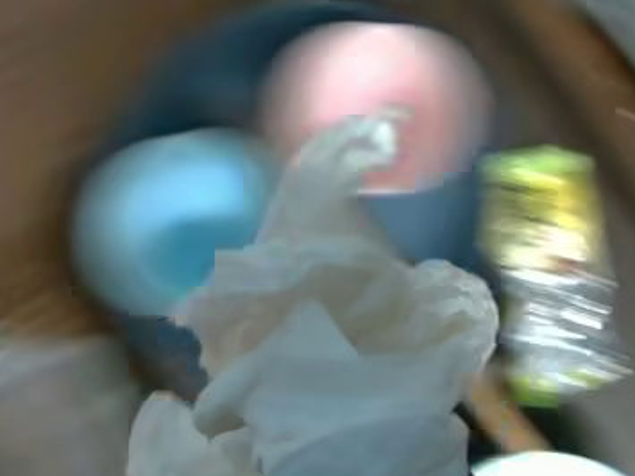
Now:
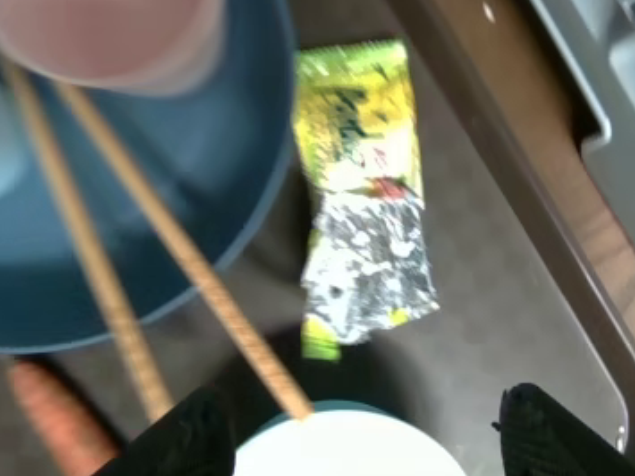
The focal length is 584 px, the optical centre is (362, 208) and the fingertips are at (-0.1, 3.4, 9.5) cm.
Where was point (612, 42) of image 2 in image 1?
out of view
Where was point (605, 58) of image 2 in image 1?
out of view
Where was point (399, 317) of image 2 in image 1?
[592, 382]
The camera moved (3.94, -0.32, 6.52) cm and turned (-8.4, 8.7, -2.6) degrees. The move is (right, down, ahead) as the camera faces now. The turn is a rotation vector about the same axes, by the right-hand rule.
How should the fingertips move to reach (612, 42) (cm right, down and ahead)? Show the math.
Match in image 1: out of view, so can't triangulate
Depth by eye ≈ 22.4 cm
Right of the camera ≈ 9.7 cm
Down from the camera ≈ -6.5 cm
From the fingertips = (right, down, depth) - fingertips = (9.7, -6.5, 22.4) - (-0.1, 3.4, 9.5) = (9.8, -9.9, 12.9) cm
Between the fingers? no
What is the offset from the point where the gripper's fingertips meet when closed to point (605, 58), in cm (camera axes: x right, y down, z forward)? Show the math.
Match in image 1: out of view, so can't triangulate
Depth by eye ≈ 23.0 cm
Right of the camera ≈ 9.7 cm
Down from the camera ≈ -6.0 cm
From the fingertips = (right, down, depth) - fingertips = (9.7, -6.0, 23.0) - (-0.1, 3.4, 9.5) = (9.8, -9.4, 13.5) cm
Between the fingers? no
